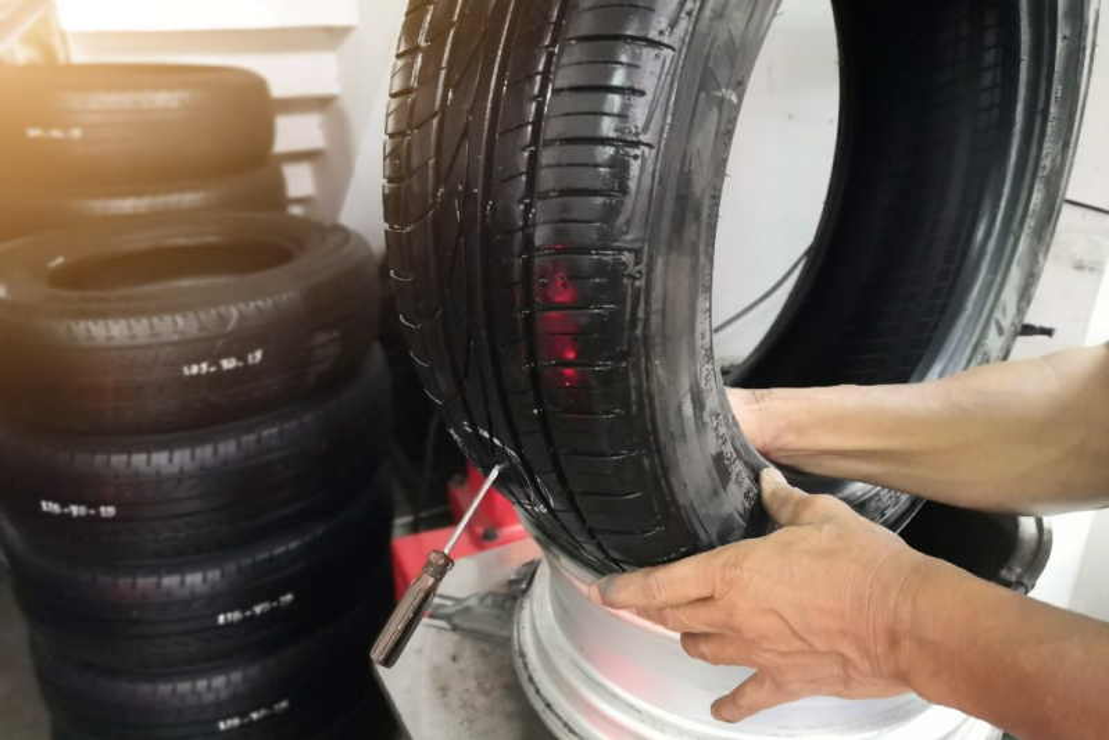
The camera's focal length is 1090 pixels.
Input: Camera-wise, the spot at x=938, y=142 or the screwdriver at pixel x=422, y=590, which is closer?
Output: the screwdriver at pixel x=422, y=590
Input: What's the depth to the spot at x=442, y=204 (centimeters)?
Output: 64.1 centimeters
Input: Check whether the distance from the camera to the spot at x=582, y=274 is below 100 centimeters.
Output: yes
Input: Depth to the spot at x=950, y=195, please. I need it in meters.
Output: 1.022 meters
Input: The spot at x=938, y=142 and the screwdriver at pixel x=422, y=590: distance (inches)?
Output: 26.0 inches
